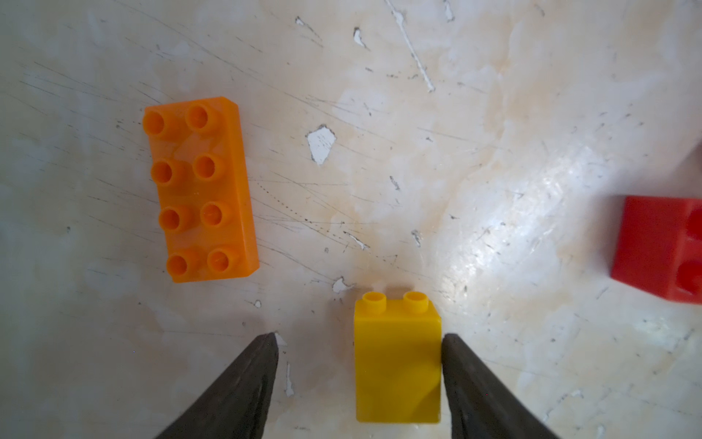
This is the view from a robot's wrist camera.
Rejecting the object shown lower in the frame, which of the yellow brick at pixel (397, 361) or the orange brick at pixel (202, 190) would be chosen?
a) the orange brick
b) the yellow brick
a
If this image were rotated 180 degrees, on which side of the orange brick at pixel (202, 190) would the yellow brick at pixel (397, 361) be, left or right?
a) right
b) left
b
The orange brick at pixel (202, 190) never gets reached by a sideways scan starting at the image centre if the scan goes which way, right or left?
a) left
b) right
b
